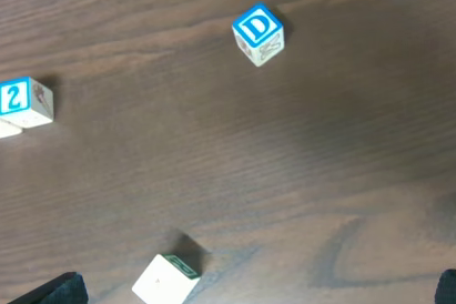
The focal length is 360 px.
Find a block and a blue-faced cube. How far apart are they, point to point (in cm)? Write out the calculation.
Block: pixel (257, 29), depth: about 27.6 cm
Blue-faced cube: pixel (23, 108), depth: about 28.5 cm
Offset across the image: about 19.6 cm
Depth offset = 28.5 - 27.6 = 0.9 cm
Total distance = sqrt(offset across the image^2 + depth offset^2) = sqrt(19.6^2 + 0.9^2) = 19.6 cm
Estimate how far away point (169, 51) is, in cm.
31.5
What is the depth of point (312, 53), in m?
0.30
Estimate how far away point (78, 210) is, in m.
0.29
